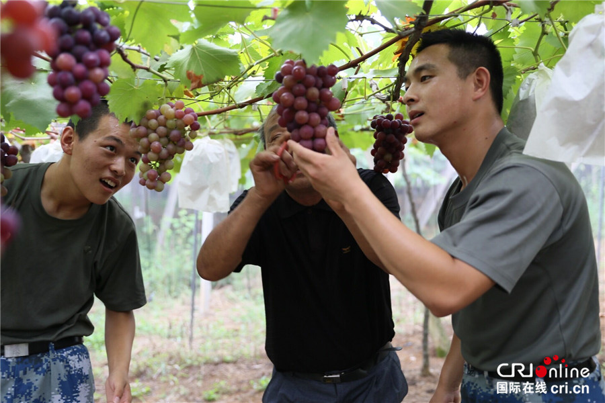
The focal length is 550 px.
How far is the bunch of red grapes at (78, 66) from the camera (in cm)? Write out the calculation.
Edge pixels: (75, 2), (78, 116)
Physical span ≈ 22.4 cm
Apparent span = √((78 - 75)² + (116 - 2)²) = 114 px
Depth = focal length × physical span / apparent span = 550 × 22.4 / 114 = 108.1 cm
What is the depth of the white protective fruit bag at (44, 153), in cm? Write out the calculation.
Edge pixels: (29, 161), (62, 150)
Physical span ≈ 21.4 cm
Apparent span = √((62 - 29)² + (161 - 150)²) = 35 px
Depth = focal length × physical span / apparent span = 550 × 21.4 / 35 = 336.3 cm
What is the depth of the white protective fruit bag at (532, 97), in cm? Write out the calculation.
Edge pixels: (542, 63), (514, 134)
Physical span ≈ 25.7 cm
Apparent span = √((542 - 514)² + (134 - 63)²) = 76 px
Depth = focal length × physical span / apparent span = 550 × 25.7 / 76 = 186.0 cm
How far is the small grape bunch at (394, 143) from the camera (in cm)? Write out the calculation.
Edge pixels: (391, 113), (391, 173)
Physical span ≈ 23.8 cm
Apparent span = 173 - 113 = 60 px
Depth = focal length × physical span / apparent span = 550 × 23.8 / 60 = 218.2 cm
